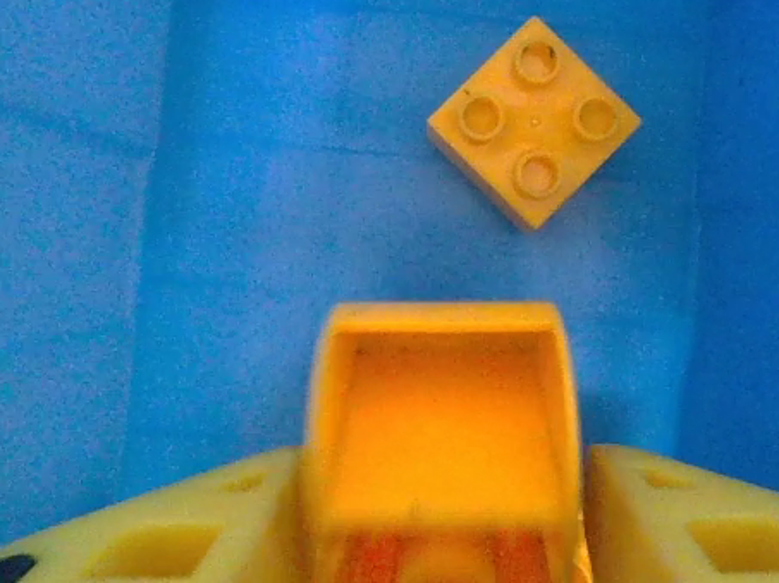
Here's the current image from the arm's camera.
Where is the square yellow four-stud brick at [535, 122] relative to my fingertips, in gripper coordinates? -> Right by 1.8 cm, up by 3.0 cm, forward by 6.8 cm.
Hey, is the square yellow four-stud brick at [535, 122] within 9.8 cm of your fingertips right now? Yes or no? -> Yes.
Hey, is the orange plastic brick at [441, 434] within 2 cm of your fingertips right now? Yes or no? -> Yes.
